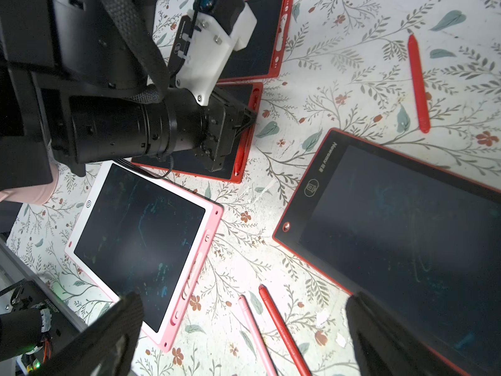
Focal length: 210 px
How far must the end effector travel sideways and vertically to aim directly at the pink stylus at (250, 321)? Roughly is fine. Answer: right by 0 cm and down by 15 cm
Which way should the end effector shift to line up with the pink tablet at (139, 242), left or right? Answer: left
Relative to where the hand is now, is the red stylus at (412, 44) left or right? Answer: right
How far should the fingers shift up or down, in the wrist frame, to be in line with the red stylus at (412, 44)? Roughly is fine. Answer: up by 11 cm
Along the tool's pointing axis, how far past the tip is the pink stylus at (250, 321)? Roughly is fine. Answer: 9 cm
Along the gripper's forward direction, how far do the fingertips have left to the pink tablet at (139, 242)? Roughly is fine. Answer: 19 cm
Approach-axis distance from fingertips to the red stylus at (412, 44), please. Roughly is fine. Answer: 22 cm
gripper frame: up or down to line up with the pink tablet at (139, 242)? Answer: down
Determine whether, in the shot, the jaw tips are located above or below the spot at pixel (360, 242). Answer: below
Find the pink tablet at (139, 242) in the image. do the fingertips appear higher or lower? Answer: lower
